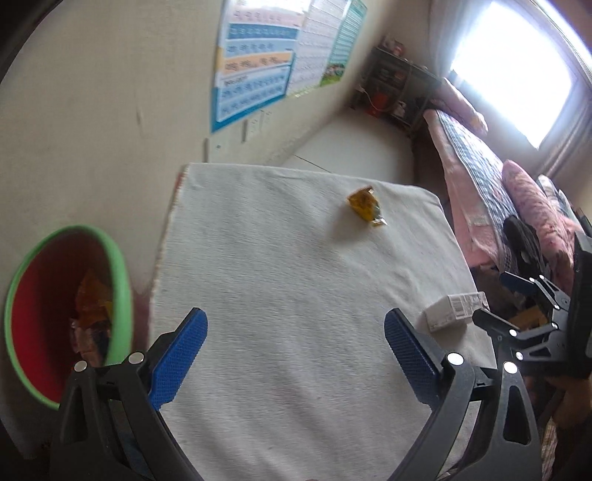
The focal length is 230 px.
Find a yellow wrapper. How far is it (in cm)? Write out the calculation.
Position in the image: (365, 205)
Edges: (358, 189), (373, 226)
Size in pixels = √((373 − 358)² + (226 − 189)²) = 40 px
True size ≈ 6.4 cm
Distance = focal length × true size ÷ size in pixels = 230 × 6.4 ÷ 40 = 36.8 cm
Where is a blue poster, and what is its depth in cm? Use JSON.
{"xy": [255, 70], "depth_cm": 47.7}
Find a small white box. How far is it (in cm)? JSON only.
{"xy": [453, 311], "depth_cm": 23.9}
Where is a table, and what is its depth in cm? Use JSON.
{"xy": [281, 281], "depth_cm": 26.9}
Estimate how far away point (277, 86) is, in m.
0.631
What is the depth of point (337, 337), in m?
0.247
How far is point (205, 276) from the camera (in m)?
0.247
